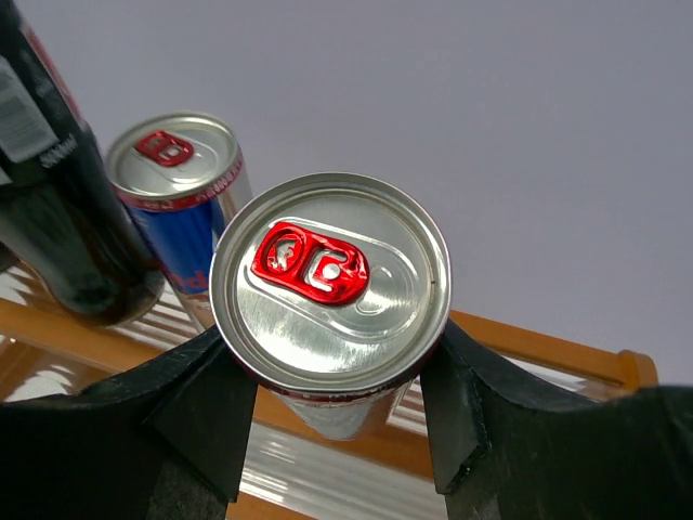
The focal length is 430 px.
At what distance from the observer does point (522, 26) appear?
285 millimetres

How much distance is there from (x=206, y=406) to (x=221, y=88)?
38.6cm

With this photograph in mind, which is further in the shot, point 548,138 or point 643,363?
point 548,138

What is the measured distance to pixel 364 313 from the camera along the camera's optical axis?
0.085 metres

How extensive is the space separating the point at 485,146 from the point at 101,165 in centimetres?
28.6

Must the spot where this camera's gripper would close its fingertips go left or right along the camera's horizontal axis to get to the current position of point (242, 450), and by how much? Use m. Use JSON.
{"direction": "left", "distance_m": 0.026}

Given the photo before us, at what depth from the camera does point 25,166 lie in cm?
16.8

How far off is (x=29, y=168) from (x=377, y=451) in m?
0.205

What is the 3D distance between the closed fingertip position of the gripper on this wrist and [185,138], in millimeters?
96

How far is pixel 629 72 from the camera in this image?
0.284 metres

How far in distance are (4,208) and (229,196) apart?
0.323 feet

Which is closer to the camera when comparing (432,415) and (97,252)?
(432,415)

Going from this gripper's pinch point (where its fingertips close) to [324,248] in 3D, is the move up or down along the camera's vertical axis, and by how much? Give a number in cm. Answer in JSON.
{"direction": "up", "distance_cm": 2.0}

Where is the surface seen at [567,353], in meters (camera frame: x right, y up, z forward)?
(0.131, -0.059, 0.260)

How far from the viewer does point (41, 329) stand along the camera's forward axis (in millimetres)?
260

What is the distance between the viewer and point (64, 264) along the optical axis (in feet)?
0.707

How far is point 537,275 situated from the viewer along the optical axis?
0.456 m

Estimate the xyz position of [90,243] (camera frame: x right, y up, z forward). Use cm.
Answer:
(-13.5, 0.7, 21.5)

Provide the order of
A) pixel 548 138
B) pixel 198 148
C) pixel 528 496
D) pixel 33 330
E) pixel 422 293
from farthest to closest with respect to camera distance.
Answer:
pixel 548 138 > pixel 33 330 > pixel 198 148 > pixel 422 293 > pixel 528 496

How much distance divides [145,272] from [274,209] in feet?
0.648

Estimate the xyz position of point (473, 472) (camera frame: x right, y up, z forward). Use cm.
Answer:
(2.1, -3.9, 7.6)

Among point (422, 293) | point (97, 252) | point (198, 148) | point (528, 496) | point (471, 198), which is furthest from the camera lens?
point (471, 198)

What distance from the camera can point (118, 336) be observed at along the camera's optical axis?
258mm

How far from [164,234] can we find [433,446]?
12.7 centimetres

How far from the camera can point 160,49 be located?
39.6 cm

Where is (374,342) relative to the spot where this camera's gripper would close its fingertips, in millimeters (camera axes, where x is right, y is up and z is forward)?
(9, 2, -68)
